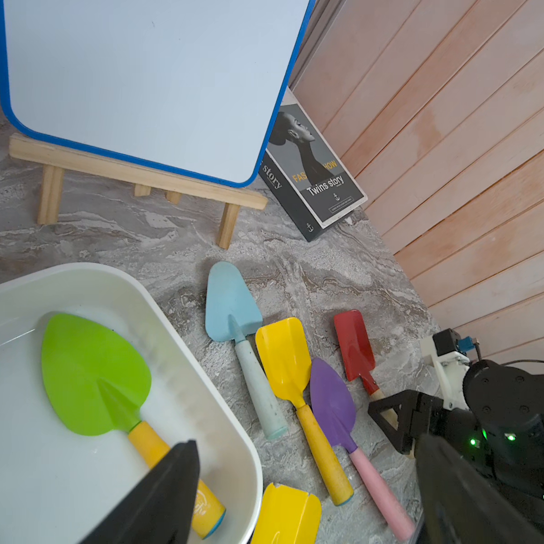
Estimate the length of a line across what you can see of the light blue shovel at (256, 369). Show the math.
Actual size ≈ 18.4 cm
Edges: (210, 272), (286, 431)
Size in pixels = √((286 - 210)² + (431 - 272)²) = 176 px
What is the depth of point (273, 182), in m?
0.49
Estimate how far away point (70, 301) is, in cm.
26.9
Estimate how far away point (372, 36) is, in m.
0.57
